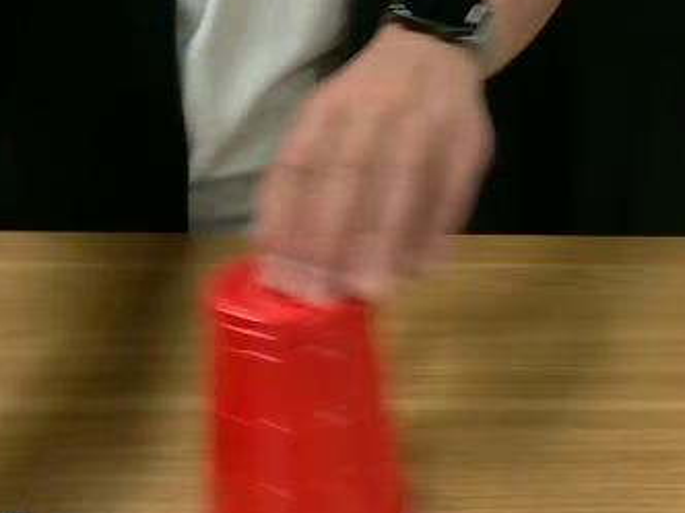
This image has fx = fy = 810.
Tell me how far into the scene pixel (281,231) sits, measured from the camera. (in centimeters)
31.1 cm
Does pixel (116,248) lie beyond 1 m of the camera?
no
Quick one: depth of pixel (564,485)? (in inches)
14.3 in
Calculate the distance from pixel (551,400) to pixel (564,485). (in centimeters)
6.9 cm
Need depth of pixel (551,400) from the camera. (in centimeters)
42.4 cm
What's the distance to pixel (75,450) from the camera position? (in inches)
16.2 in
